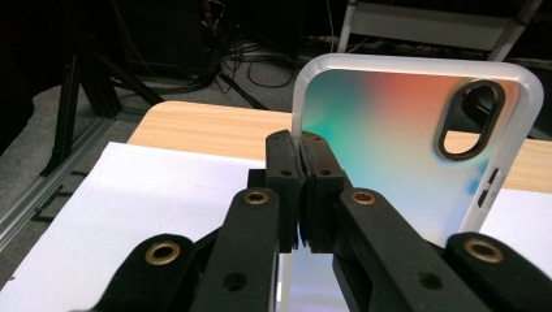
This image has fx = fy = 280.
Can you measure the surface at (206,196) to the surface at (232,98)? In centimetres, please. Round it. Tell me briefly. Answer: Just about 120 cm.
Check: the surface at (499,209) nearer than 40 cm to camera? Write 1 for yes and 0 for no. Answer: 1
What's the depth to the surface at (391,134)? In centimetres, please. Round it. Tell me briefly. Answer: About 12 cm.
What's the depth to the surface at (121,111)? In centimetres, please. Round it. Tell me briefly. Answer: Around 126 cm.
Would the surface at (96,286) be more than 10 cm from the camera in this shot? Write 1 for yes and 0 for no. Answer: 1
